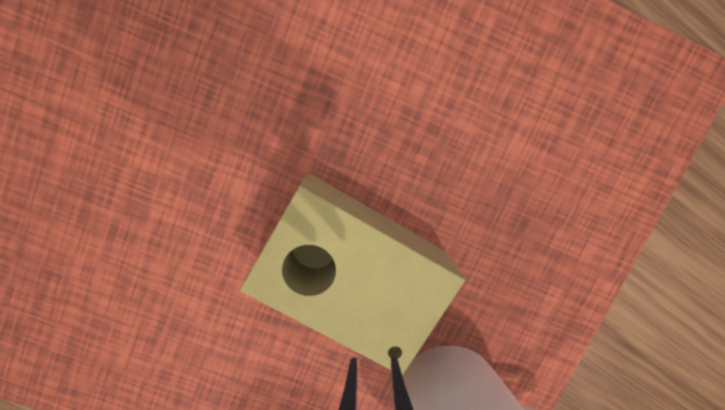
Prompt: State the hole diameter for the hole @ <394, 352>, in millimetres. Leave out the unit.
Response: 8

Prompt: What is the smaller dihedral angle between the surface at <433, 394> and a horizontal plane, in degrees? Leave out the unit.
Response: 87

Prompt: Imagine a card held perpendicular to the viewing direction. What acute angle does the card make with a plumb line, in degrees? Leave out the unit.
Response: 78

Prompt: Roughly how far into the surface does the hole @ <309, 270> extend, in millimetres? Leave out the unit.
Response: 44

